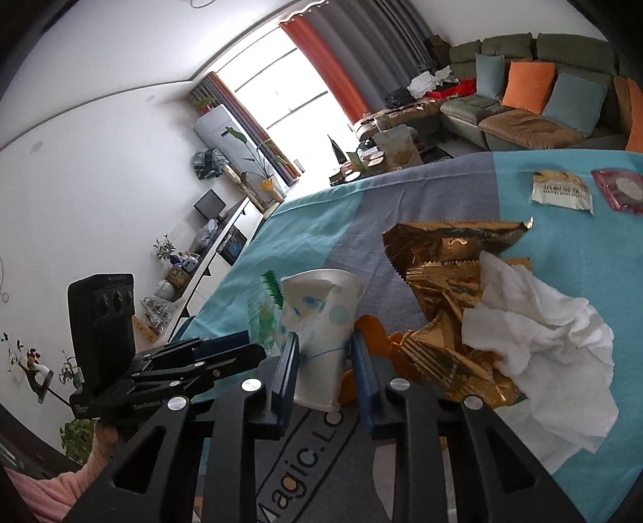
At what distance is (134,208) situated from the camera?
5.651 feet

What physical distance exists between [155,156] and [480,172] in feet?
9.88

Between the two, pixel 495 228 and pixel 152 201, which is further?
pixel 152 201

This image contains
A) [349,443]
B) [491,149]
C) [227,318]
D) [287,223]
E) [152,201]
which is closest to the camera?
[349,443]

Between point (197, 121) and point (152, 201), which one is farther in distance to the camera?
point (197, 121)

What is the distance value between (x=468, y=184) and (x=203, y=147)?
3584mm

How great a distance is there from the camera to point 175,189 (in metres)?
2.22

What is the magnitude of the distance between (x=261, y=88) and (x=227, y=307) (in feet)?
12.31

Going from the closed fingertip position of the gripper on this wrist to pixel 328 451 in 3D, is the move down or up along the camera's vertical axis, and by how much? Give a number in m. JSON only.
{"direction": "down", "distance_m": 0.066}

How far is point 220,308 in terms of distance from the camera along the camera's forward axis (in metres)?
0.31

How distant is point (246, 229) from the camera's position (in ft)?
8.27

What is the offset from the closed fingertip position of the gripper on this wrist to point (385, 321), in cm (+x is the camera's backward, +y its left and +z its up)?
(-2.4, -3.8, 0.9)

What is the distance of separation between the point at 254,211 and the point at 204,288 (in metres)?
1.32

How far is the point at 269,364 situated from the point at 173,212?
2634mm

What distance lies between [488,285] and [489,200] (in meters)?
0.11

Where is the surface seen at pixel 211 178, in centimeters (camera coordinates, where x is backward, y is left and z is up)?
(-274.1, 143.0, 128.5)

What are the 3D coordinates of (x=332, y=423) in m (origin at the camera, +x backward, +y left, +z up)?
(-0.135, -0.006, -0.090)

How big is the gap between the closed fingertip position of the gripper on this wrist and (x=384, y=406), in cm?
6.2

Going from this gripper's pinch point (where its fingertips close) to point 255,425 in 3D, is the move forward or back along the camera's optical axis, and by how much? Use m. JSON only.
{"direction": "back", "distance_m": 0.066}

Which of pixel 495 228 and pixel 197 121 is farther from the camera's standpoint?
pixel 197 121

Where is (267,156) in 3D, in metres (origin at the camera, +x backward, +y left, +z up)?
(-3.115, 0.784, 1.713)

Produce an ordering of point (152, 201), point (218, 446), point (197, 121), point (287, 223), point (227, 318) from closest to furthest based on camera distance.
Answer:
point (218, 446) < point (227, 318) < point (287, 223) < point (152, 201) < point (197, 121)

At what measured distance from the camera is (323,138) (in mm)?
3213

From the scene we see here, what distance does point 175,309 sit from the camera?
5.197 feet

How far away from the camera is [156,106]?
2084mm

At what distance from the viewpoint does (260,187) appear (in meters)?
3.05

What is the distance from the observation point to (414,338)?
9.4 cm
